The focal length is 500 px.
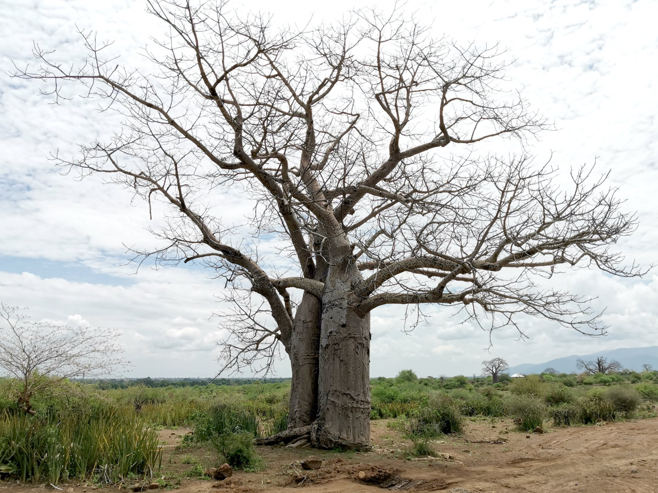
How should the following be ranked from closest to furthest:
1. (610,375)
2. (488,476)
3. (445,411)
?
(488,476) → (445,411) → (610,375)

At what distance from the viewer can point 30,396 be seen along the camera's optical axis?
804cm

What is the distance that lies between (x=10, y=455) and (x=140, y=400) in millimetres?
12543

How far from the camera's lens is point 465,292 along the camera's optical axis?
7.15 metres

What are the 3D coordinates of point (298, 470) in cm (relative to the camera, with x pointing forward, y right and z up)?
(611, -38, -276)

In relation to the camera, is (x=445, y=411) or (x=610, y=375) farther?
(x=610, y=375)

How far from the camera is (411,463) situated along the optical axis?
6.90m

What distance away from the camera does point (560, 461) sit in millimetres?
6717

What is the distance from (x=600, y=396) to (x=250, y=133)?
1173 centimetres

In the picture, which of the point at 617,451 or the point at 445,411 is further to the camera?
the point at 445,411

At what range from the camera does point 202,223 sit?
881 centimetres

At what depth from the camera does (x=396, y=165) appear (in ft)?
29.2

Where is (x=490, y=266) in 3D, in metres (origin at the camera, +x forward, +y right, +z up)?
(7.58, 2.45, -0.31)

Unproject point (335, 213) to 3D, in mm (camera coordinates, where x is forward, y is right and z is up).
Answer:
(9104, 112, 608)

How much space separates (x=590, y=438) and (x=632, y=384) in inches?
616

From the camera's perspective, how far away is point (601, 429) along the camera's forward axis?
32.9 ft

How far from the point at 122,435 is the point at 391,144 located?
6.03 m

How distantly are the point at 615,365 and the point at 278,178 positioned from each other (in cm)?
3452

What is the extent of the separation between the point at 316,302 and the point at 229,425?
2595mm

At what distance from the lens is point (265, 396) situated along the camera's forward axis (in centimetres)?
1824

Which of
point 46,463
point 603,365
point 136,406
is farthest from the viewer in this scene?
point 603,365

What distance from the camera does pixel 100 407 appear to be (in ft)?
26.9
